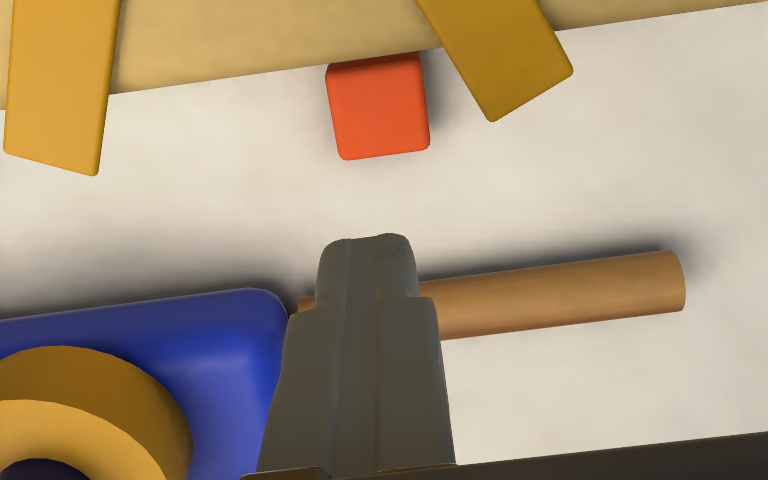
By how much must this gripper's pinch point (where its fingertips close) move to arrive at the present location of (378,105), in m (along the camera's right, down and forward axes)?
(0.001, -0.063, 0.129)

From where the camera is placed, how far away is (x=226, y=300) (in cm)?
33.6

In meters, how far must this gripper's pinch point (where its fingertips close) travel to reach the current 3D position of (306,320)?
0.037

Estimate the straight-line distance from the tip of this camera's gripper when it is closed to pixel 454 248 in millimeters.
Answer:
190

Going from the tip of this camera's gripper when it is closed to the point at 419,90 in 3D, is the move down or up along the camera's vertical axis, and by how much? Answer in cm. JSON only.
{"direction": "up", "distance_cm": 6.9}

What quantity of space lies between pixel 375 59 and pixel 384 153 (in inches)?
1.53

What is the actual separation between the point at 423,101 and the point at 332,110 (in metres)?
0.038

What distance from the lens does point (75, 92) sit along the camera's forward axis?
0.160 metres

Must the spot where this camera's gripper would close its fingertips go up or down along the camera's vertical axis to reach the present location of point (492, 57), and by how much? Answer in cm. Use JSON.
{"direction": "up", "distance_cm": 4.8}

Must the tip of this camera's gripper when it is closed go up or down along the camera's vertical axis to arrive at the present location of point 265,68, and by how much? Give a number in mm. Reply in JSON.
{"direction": "up", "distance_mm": 47}

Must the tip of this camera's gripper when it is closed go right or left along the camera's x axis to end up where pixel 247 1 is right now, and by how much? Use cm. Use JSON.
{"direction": "left", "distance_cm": 2.7}

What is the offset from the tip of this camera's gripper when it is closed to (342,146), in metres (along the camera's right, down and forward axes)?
(-0.015, -0.047, 0.137)

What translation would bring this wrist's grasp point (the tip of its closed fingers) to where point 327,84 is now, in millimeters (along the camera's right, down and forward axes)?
(-20, -71, 127)

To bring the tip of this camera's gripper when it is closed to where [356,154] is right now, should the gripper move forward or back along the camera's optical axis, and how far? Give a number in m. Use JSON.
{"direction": "forward", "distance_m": 0.139}

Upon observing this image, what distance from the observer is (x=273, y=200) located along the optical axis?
13.34 inches

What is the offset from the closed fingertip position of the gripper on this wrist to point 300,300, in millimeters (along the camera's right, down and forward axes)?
(-38, 22, 183)

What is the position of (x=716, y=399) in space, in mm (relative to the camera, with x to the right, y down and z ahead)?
(183, 88, 392)

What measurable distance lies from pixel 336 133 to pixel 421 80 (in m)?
0.042

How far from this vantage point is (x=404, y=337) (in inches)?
4.76

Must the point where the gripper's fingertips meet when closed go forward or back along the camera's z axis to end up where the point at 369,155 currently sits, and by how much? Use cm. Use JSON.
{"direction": "forward", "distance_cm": 13.9}
